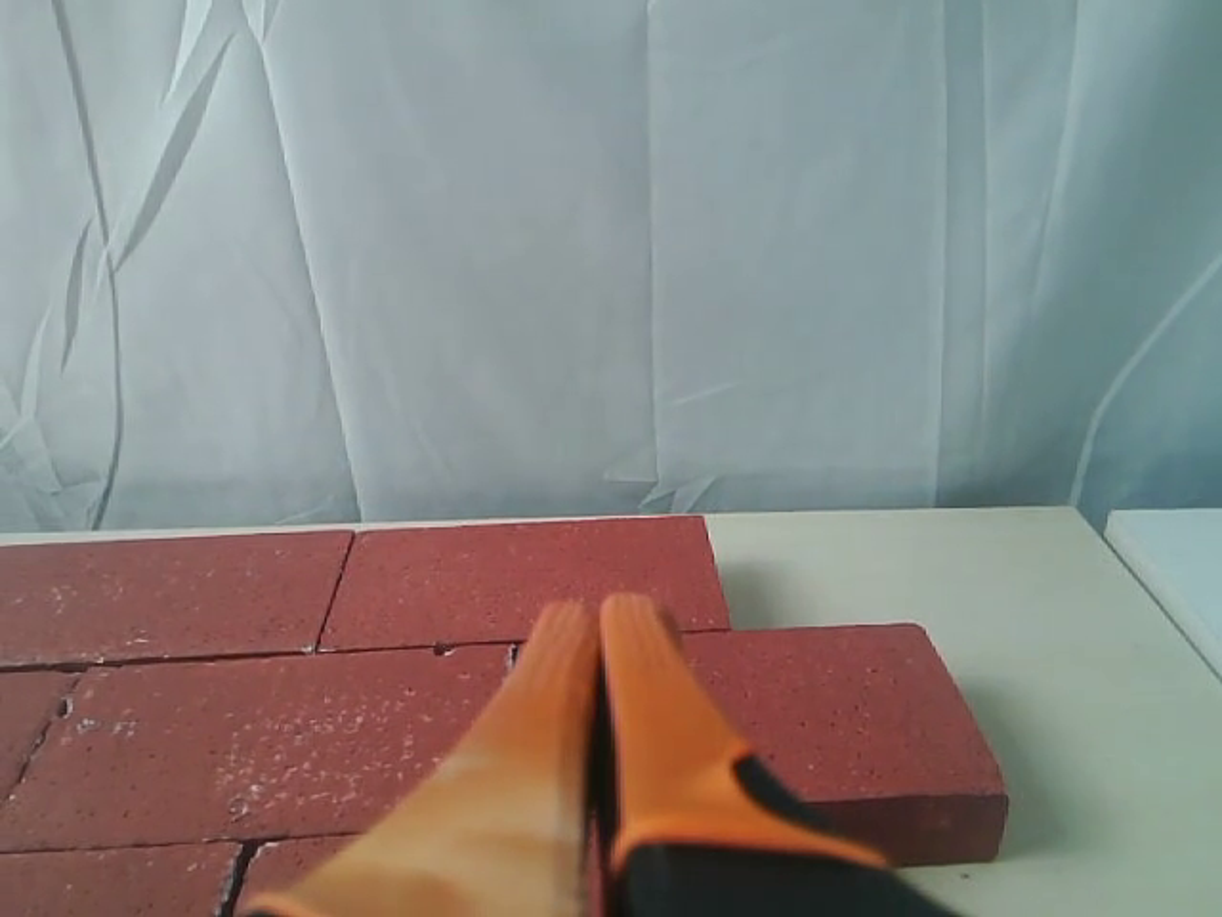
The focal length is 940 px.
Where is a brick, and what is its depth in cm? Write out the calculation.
Location: (461, 583)
Edge pixels: (338, 590), (715, 572)
Apparent size = √((715 − 338)² + (590 − 572)²) = 377 px
True size ≈ 23.4 cm
Distance from the camera = focal length × true size / apparent size = 940 × 23.4 / 377 = 58.3 cm
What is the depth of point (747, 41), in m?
0.604
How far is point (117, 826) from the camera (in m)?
0.436
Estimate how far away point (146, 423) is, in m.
0.740
